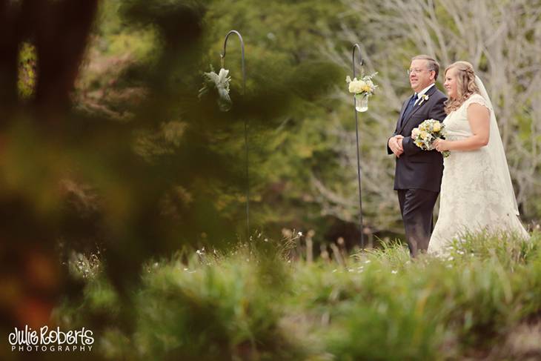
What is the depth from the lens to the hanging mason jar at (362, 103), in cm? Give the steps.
Edge pixels: (362, 93), (362, 112)
Actual size across the line of sight ≈ 19.3 cm
Size in pixels = 112 − 93 = 19 px
Focal length ≈ 1440 px
Depth = focal length × actual size / size in pixels = 1440 × 19.3 / 19 = 1462.7 cm
